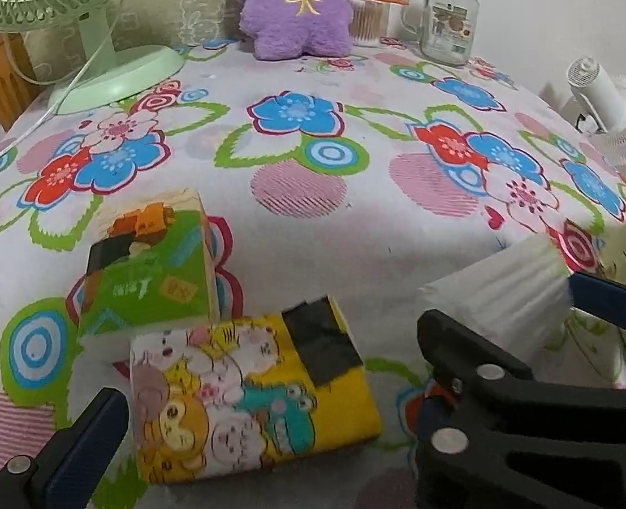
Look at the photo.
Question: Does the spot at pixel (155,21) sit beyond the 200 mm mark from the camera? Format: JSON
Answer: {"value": true}

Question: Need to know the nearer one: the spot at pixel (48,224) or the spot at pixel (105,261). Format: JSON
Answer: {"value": "spot at pixel (105,261)"}

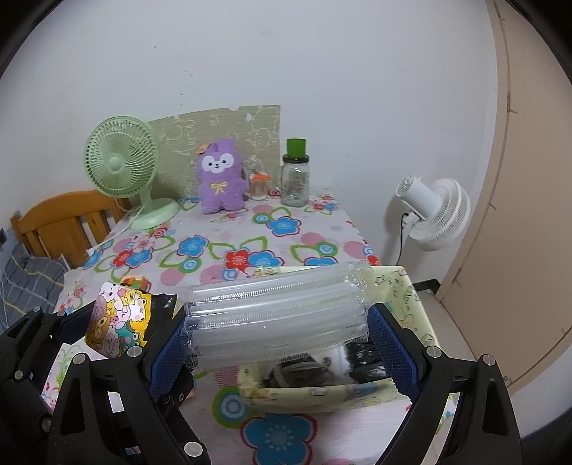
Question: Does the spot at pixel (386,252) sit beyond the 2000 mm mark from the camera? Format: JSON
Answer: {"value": false}

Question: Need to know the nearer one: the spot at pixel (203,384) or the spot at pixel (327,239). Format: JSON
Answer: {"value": "spot at pixel (203,384)"}

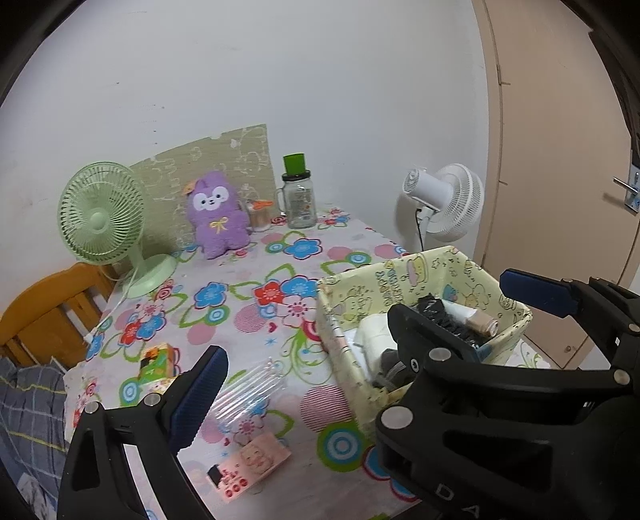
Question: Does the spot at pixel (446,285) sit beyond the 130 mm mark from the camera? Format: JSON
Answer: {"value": true}

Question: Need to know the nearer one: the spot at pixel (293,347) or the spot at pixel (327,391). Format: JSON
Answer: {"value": "spot at pixel (327,391)"}

